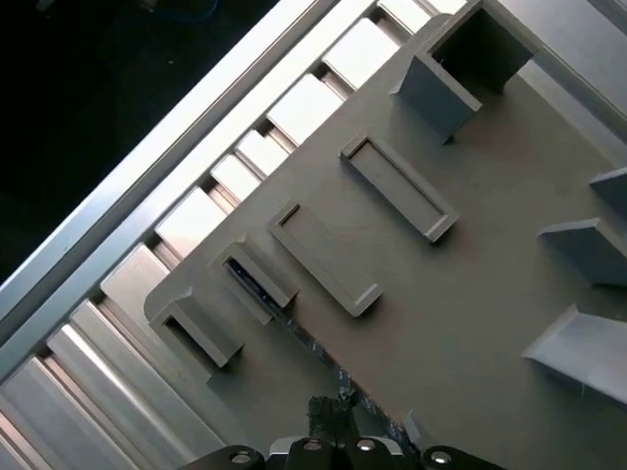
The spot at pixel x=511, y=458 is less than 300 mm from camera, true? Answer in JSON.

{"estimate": true}

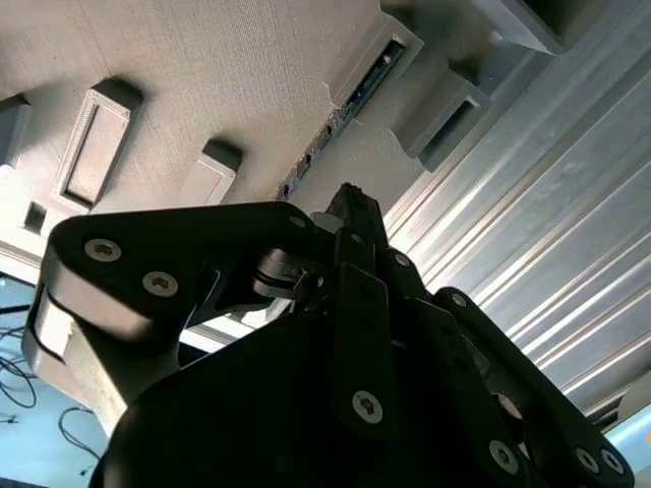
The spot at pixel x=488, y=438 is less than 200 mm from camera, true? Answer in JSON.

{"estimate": true}

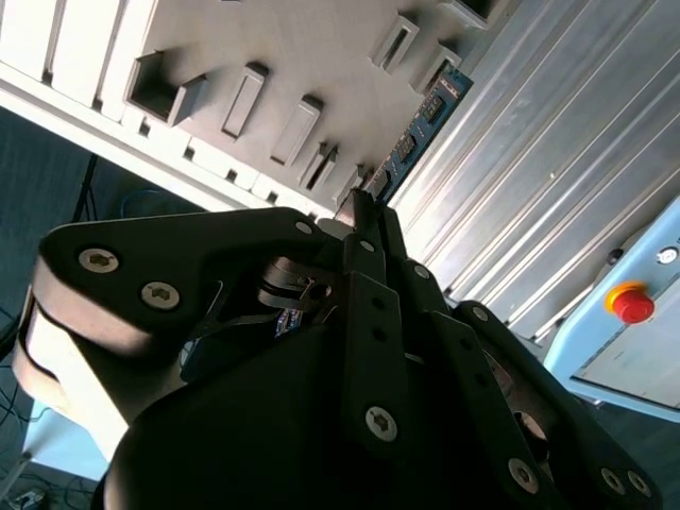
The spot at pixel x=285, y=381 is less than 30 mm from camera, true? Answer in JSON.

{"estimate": false}

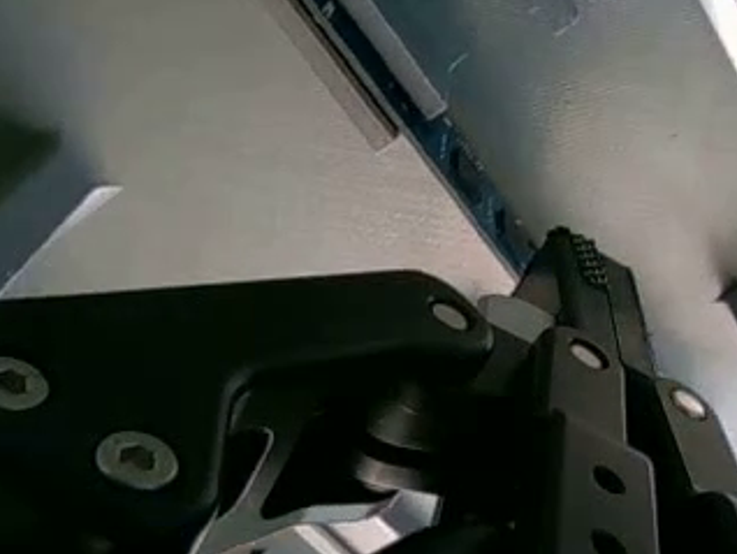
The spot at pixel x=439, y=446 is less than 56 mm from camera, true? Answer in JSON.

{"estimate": false}

